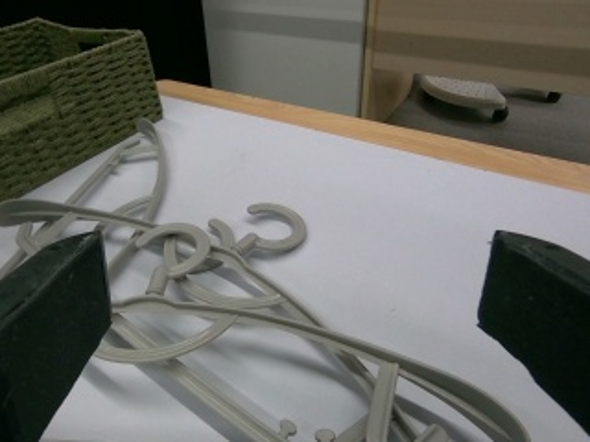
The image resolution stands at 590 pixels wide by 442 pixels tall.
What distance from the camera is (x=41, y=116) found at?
418 millimetres

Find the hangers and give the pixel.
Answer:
(218, 277)

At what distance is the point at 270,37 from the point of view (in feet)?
5.136

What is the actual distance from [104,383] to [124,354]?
0.022 metres

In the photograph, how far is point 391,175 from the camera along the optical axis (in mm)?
429

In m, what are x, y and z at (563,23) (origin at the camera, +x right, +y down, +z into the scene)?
(0.719, -0.535, 1.147)

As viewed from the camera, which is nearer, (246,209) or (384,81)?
(246,209)

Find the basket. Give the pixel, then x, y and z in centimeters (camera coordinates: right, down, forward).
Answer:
(6,139), at (-30.2, -8.6, 39.1)

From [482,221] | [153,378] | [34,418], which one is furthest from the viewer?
[482,221]

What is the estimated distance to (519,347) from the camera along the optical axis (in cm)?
8.6

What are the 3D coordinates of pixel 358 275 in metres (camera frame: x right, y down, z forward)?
(0.049, 0.043, 0.322)

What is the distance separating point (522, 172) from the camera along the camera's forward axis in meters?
0.455

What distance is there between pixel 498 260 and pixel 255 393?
19.8 cm

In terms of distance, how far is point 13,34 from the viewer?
22.67 inches

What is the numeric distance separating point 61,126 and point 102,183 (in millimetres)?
85

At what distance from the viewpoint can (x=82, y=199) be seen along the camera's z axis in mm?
413

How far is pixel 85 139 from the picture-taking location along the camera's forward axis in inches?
18.53

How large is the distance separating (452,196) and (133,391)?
324 mm

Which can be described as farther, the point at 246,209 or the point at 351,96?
the point at 351,96
